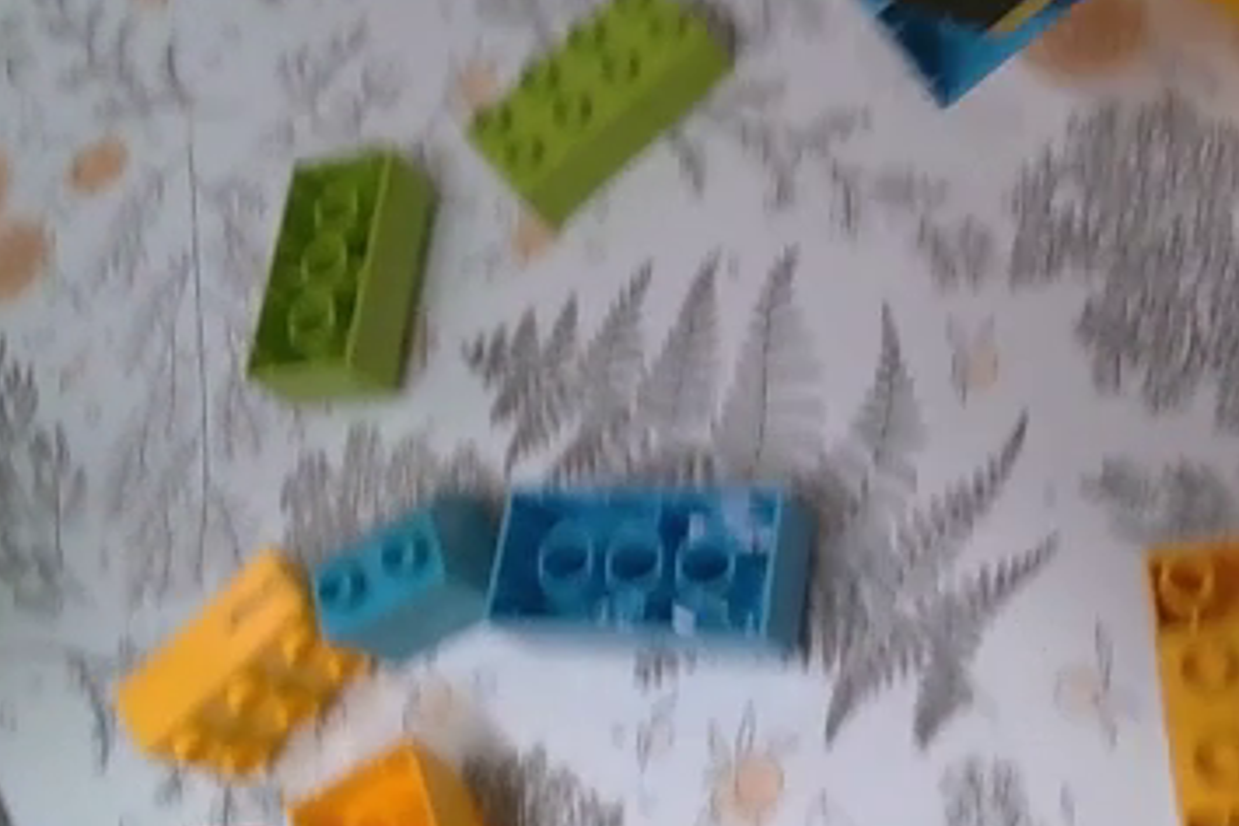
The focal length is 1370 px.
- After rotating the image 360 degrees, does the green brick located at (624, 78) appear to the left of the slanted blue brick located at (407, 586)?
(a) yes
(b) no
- b
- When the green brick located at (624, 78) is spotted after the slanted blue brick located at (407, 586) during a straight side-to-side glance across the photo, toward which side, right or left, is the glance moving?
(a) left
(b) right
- b
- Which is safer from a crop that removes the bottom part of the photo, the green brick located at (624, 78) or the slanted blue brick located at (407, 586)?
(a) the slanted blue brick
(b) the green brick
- b
